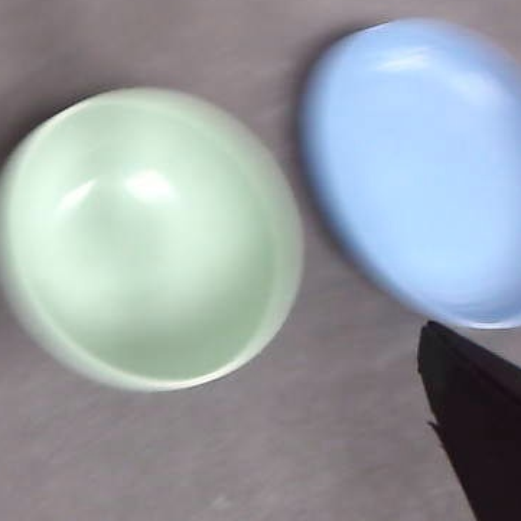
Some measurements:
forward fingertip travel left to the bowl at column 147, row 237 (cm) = 21.0
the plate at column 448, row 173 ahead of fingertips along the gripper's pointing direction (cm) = 29.0
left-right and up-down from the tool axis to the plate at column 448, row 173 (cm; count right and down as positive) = (17.0, 6.8)
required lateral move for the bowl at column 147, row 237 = left
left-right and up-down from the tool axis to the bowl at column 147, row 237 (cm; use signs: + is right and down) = (-1.8, 7.5)
